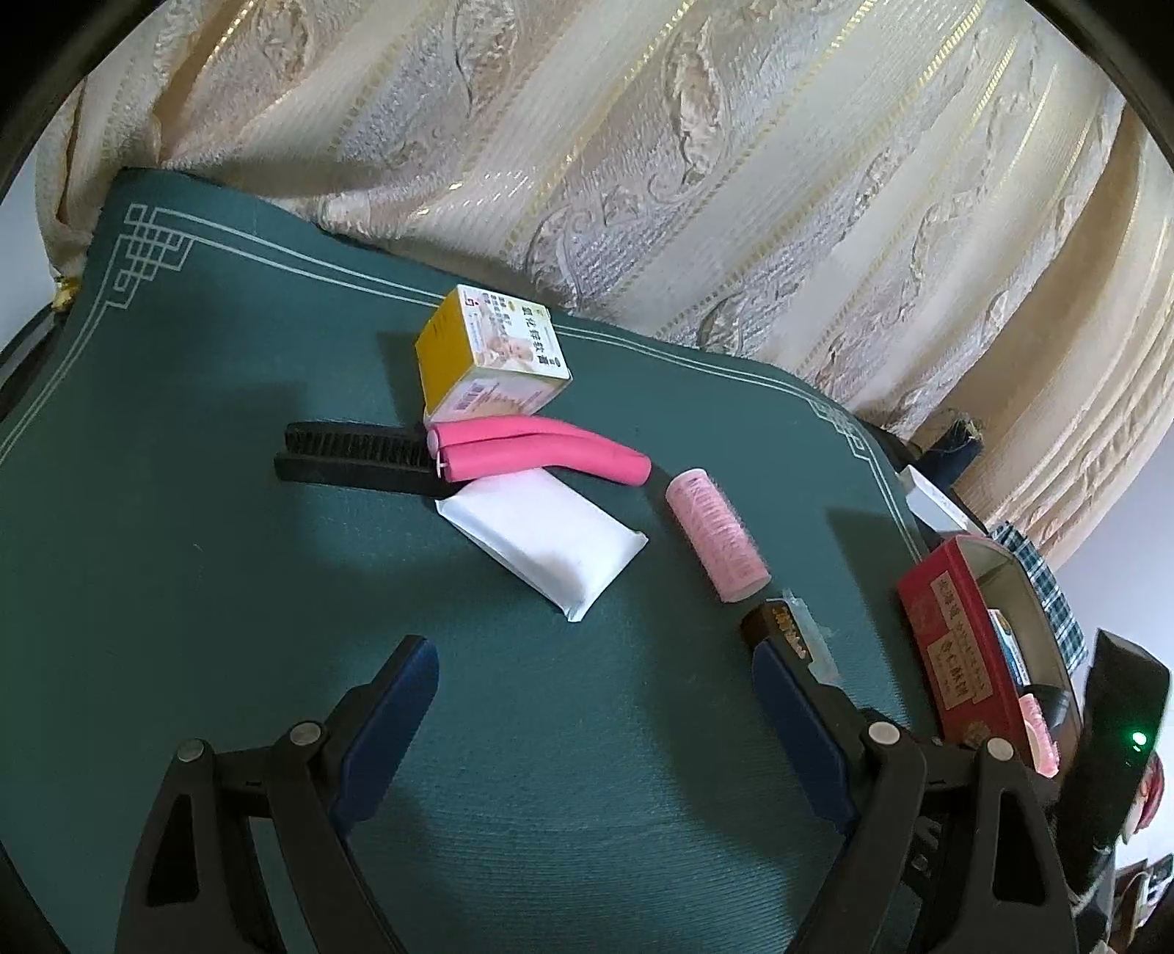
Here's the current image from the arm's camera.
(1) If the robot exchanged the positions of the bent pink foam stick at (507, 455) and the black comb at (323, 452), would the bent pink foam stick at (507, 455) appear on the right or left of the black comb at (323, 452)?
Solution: Left.
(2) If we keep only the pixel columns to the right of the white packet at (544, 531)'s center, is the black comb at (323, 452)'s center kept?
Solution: No.
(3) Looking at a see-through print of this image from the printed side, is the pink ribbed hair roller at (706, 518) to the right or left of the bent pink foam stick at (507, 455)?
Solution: Right.
